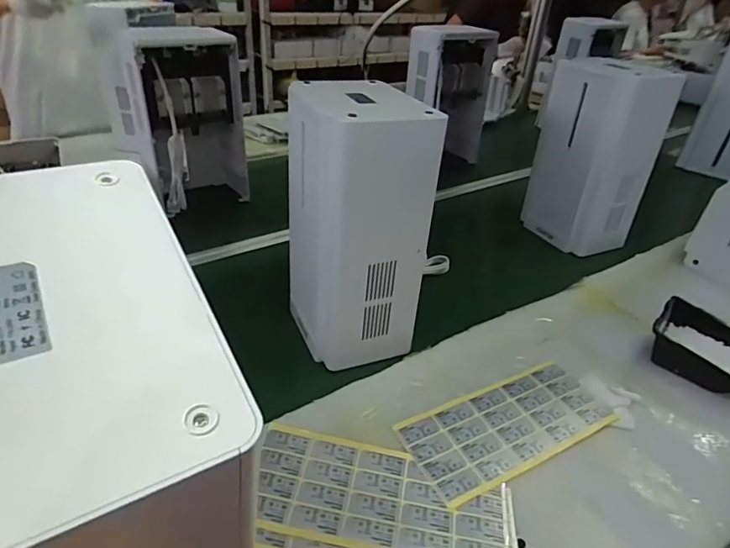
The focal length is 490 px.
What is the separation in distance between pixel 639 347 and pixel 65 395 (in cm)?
75.4

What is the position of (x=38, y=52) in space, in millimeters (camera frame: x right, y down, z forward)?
(-872, -590, 1303)

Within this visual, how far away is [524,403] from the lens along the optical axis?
645 mm

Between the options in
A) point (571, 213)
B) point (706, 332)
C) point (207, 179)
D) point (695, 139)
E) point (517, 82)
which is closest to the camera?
point (706, 332)

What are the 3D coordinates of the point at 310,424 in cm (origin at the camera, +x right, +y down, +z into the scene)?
(-6.7, 18.4, 59.9)

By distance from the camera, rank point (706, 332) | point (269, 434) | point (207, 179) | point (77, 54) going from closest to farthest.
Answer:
point (269, 434), point (706, 332), point (207, 179), point (77, 54)

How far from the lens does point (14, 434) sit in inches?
6.37

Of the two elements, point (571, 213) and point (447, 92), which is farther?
point (447, 92)

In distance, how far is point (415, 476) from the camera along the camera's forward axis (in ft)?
1.795

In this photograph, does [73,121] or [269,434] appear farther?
[73,121]

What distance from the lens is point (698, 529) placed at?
514mm

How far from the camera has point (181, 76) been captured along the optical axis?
3.098ft

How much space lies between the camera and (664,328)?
765 mm

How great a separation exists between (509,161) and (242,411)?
6.567 ft

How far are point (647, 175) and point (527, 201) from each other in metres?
0.235

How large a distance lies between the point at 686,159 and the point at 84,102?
5.845 feet

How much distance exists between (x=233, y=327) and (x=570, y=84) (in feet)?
2.502

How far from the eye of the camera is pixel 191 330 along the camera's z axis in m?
0.202

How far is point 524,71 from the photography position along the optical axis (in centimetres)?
181.1

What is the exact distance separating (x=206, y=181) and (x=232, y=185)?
2.90 inches

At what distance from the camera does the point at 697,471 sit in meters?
0.619

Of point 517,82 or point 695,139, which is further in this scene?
point 517,82

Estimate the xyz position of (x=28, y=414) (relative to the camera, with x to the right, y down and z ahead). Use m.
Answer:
(-0.115, 0.048, 0.167)
